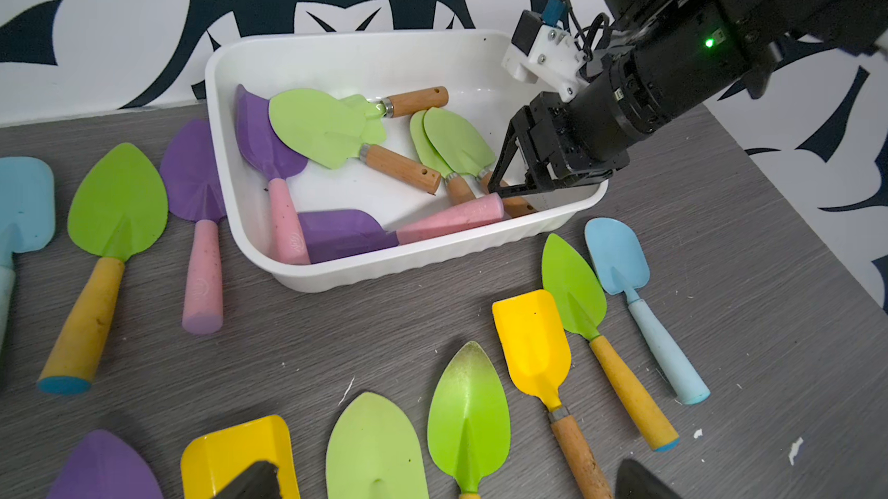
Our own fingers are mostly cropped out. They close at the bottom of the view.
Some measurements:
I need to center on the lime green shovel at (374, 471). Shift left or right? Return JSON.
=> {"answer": "left"}
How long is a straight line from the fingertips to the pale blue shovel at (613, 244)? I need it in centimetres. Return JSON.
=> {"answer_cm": 38.7}
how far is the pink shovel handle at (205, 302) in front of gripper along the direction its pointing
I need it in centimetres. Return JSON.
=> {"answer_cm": 16.5}
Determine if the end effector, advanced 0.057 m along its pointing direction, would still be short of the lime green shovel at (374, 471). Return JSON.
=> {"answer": true}
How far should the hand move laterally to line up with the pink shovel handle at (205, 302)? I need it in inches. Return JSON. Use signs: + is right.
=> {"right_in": -6.9}
